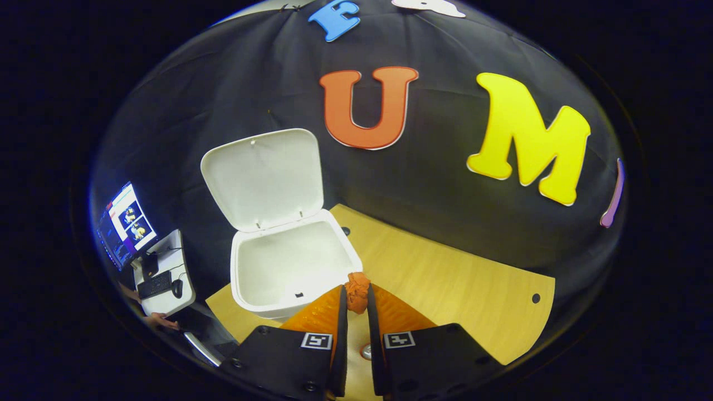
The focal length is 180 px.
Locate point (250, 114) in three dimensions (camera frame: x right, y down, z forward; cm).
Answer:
(-47.2, -45.3, 58.4)

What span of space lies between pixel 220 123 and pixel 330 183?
60.4 cm

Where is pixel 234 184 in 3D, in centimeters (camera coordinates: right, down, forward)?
(-19.3, -3.8, 22.9)

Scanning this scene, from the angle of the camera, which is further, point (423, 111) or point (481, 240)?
point (481, 240)

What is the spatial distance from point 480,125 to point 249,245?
0.586 metres

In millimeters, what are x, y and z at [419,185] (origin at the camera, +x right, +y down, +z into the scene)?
(183, -67, 510)

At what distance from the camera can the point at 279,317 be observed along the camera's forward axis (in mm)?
194

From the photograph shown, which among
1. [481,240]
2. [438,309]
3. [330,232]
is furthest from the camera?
[481,240]

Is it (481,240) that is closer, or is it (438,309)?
(438,309)

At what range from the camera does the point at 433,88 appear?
0.332 meters

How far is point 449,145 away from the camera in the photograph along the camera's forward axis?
39.4cm

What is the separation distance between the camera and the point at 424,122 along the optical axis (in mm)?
399

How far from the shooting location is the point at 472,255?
1.756ft

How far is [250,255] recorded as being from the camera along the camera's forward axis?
0.293 metres

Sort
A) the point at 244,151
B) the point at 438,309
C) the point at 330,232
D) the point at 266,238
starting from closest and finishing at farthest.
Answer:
1. the point at 244,151
2. the point at 266,238
3. the point at 330,232
4. the point at 438,309

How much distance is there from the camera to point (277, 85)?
1.709 feet

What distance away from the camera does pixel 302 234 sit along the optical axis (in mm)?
346

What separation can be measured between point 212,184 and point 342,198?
0.576 metres

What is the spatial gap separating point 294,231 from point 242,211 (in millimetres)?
112

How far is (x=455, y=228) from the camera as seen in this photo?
518 mm

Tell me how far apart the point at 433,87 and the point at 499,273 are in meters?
0.702

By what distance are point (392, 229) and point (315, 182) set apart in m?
0.461

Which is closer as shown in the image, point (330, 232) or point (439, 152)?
point (330, 232)
